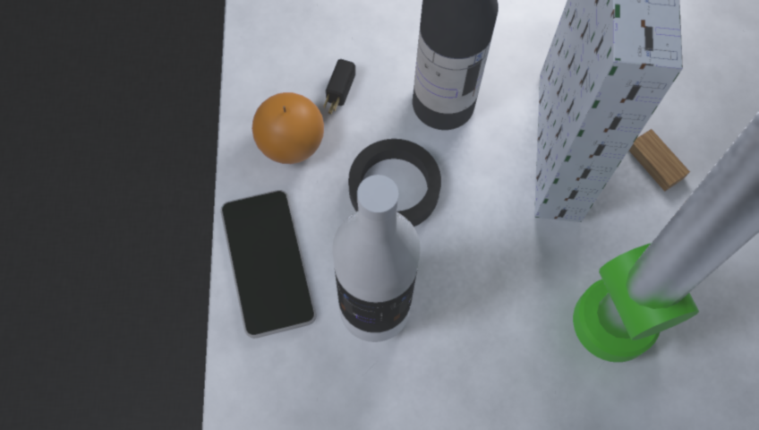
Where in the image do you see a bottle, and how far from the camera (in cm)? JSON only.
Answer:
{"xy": [376, 263], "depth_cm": 64.7}

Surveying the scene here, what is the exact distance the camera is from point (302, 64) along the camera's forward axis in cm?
97.4

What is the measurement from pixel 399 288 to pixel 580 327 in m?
0.242

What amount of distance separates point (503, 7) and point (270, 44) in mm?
298

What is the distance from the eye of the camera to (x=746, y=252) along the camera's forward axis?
887 millimetres

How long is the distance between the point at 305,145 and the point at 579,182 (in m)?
0.295

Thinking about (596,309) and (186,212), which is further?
(186,212)

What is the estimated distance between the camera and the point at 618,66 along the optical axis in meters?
0.615

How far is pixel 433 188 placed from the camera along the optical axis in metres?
0.885

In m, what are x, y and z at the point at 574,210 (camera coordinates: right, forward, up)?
(0.213, 0.869, 0.005)

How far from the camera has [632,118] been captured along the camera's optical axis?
682 mm

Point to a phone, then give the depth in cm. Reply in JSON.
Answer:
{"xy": [268, 264], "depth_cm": 86.5}

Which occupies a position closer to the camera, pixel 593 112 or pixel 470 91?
pixel 593 112

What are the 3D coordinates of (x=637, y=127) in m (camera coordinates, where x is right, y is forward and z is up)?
(0.226, 0.695, 0.076)

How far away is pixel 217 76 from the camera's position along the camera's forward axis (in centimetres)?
198.5

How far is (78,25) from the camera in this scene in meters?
2.038

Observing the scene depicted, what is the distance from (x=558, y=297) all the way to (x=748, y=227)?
36.2 cm

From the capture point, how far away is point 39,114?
1.937 m

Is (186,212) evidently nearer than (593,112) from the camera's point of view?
No
